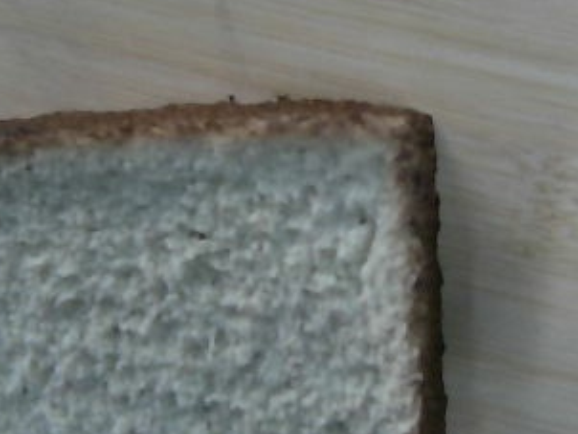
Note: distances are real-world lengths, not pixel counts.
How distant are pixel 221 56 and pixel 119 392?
0.062 metres

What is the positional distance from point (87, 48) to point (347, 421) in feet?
0.265

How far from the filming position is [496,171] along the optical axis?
0.150 m

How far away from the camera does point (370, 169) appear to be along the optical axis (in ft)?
0.464

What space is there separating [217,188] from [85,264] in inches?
1.10

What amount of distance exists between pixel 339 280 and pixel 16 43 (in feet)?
0.244

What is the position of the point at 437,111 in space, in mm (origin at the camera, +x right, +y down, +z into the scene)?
(25, -18, 150)

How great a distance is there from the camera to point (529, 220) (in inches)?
5.92

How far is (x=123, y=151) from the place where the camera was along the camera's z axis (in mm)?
149

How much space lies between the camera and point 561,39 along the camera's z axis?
0.466 feet

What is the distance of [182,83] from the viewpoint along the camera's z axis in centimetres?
15.9

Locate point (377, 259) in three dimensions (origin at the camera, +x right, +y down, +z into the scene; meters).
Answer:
(0.015, 0.007, 0.145)

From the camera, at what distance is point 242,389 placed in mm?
156

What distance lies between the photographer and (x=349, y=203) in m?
0.144

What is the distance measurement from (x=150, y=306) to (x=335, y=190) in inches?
1.54

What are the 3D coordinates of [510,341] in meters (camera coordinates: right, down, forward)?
(0.039, 0.022, 0.156)

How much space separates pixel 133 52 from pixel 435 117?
55mm

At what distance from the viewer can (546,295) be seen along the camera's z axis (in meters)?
0.153
